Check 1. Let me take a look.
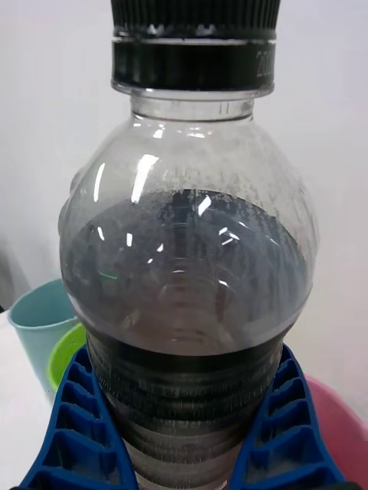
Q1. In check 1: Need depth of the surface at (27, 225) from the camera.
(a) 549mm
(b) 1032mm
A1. (b) 1032mm

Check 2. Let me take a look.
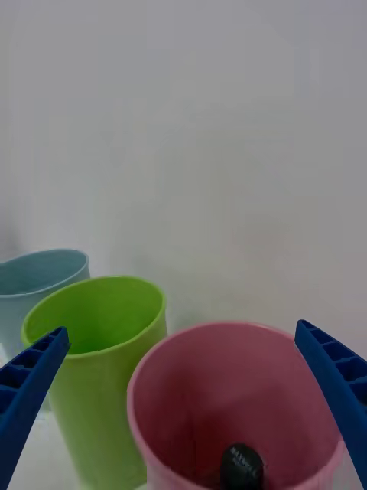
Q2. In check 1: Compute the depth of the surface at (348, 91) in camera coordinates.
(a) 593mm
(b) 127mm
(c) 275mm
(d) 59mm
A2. (c) 275mm

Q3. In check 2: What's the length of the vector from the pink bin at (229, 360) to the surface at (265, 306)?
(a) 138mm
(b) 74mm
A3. (a) 138mm

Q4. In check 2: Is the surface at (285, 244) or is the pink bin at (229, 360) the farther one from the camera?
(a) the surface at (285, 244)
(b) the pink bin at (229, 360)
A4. (a) the surface at (285, 244)

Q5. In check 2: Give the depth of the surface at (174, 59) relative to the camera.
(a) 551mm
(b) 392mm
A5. (b) 392mm

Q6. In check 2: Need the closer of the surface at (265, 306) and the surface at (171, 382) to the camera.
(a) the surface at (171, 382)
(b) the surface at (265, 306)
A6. (a) the surface at (171, 382)

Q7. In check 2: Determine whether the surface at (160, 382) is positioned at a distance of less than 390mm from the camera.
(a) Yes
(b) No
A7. (a) Yes

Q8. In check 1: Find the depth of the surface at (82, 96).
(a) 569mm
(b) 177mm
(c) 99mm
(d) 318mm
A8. (a) 569mm

